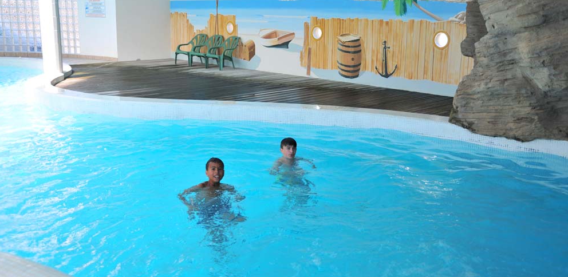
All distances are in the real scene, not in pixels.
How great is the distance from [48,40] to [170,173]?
21.3 feet

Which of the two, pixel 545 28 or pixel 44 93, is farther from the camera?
pixel 44 93

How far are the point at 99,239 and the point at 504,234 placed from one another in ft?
10.0

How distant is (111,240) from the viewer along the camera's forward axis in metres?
3.91

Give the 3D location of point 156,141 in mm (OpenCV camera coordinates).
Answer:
(-1588, 39, 6620)

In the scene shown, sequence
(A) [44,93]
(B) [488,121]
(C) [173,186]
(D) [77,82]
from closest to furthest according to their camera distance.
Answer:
1. (C) [173,186]
2. (B) [488,121]
3. (A) [44,93]
4. (D) [77,82]

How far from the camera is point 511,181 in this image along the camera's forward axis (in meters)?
5.28

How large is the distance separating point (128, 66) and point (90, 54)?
233cm

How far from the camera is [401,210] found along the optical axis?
4.55m

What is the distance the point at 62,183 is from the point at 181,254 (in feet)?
6.53

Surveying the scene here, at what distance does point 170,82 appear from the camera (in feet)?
32.5

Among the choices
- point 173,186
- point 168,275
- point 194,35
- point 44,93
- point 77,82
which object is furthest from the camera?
point 194,35

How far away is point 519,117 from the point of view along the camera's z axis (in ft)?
19.6

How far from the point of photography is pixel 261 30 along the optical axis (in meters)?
11.7

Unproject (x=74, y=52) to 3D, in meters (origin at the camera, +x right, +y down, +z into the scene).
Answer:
(-5.67, -2.33, 14.37)

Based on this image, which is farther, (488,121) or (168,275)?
(488,121)

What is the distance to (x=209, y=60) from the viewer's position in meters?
13.5

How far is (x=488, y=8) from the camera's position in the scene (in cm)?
567

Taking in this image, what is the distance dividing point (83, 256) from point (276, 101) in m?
4.69

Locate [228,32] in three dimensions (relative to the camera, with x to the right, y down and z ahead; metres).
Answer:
(-1.32, -2.49, 12.51)

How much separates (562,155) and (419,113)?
1.89 metres

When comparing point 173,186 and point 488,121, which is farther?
point 488,121

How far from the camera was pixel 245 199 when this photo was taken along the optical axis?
4.80m
